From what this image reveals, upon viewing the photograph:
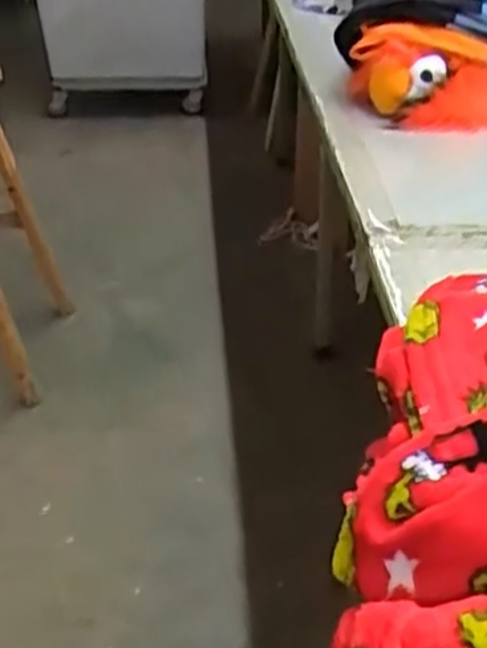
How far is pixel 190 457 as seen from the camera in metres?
1.674

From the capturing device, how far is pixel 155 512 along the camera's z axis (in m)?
1.569

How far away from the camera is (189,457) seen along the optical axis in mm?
1672

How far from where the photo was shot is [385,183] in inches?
47.39

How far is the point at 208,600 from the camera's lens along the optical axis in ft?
4.676

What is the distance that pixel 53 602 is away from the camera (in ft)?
4.790

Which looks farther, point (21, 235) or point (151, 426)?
point (21, 235)

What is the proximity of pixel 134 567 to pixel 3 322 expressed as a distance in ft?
2.184

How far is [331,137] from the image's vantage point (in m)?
1.165

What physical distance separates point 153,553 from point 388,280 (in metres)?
0.868

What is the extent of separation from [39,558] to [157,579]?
22.4 centimetres

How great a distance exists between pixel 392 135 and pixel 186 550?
789 millimetres

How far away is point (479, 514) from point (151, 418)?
1.386 metres

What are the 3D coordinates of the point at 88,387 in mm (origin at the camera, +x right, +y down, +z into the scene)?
(-339, 144, 1887)

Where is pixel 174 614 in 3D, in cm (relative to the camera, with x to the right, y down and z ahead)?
(-11.8, 49.5, 141.8)

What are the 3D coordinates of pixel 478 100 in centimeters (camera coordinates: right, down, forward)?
(31.5, -29.5, 118.9)

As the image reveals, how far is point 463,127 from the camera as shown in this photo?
3.925 ft

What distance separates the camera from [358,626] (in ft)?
1.172

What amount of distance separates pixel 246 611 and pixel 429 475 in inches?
41.20
